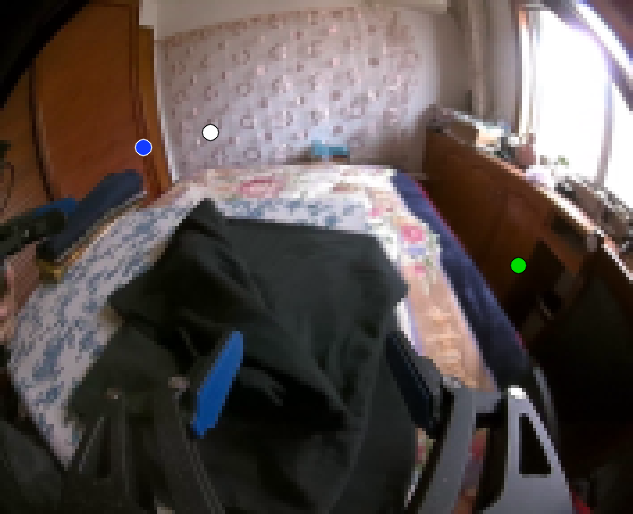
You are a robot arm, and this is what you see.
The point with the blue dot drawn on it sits 0.9 meters from the camera.
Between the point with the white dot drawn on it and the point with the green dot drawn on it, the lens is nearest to the point with the green dot drawn on it.
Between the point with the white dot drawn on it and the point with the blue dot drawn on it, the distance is 1.2 meters.
